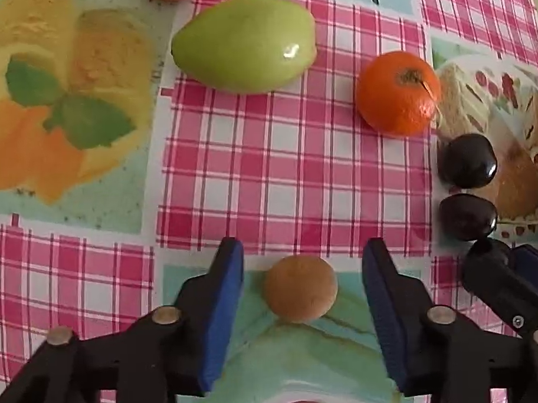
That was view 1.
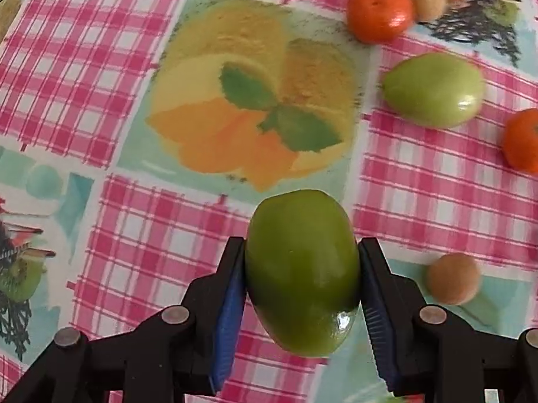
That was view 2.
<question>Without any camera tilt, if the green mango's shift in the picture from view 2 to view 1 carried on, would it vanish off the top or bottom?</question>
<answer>top</answer>
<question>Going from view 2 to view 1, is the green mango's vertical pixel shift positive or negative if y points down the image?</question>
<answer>negative</answer>
